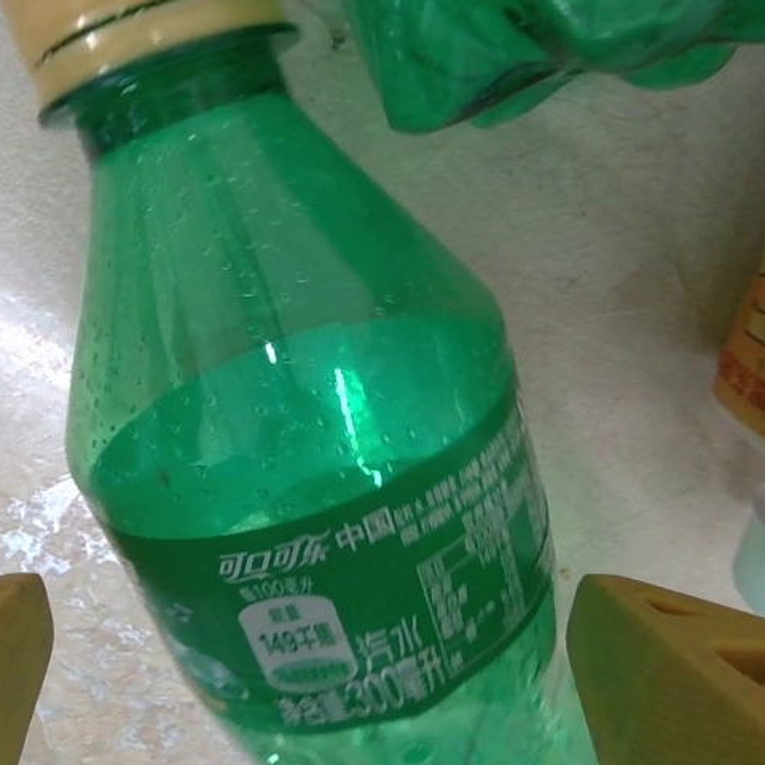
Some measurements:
1. If the photo is cropped starting at the lower edge, would the yellow cap seen at (74,40) be removed before the green bottle seen at (300,453)?
no
2. If the yellow cap seen at (74,40) had been mistakenly moved to exactly where the green bottle seen at (300,453) is, which way would it need to go back in the image, right or left?
left
3. Shifting the green bottle seen at (300,453) which way, left or right in the camera view, would widen the horizontal gap between it and the yellow cap seen at (74,40)?
right
